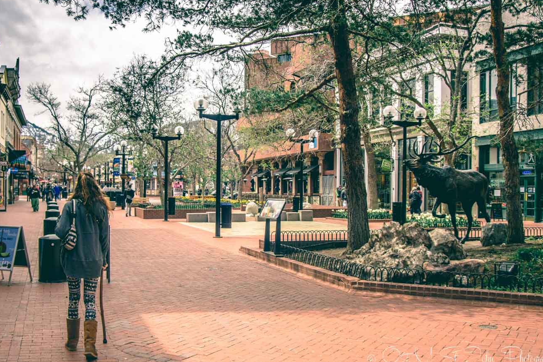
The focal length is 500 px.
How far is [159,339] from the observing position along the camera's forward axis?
19.1 feet

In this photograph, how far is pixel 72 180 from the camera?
63346 mm

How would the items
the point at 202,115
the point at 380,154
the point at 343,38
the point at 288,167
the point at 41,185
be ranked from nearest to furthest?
1. the point at 343,38
2. the point at 202,115
3. the point at 380,154
4. the point at 288,167
5. the point at 41,185

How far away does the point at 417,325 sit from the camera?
6.43 m

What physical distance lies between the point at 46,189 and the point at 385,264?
48300 mm

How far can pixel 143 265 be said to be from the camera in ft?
37.0

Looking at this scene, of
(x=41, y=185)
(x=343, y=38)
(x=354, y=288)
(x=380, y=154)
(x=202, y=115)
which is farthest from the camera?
(x=41, y=185)

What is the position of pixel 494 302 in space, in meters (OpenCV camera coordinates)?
(3.44, 1.87, 7.71)

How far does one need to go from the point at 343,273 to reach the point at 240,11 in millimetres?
6273

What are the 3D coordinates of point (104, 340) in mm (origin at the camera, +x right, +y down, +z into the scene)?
(-1850, 1767, 5575)

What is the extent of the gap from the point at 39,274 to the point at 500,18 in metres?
11.8

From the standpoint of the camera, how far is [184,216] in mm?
27300

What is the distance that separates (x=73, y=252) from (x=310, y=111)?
9502 mm

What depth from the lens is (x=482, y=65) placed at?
1832 cm

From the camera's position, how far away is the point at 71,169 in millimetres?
47099

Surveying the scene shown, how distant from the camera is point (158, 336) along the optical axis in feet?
19.5

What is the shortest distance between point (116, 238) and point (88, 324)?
12259mm

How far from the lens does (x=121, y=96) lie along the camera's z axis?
1189 centimetres

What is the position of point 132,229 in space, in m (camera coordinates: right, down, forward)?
(-5.66, 1.97, 20.51)

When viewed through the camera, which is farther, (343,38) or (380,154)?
(380,154)

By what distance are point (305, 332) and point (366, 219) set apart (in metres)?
5.62

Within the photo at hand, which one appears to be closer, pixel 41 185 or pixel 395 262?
pixel 395 262

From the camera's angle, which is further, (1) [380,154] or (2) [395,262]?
(1) [380,154]
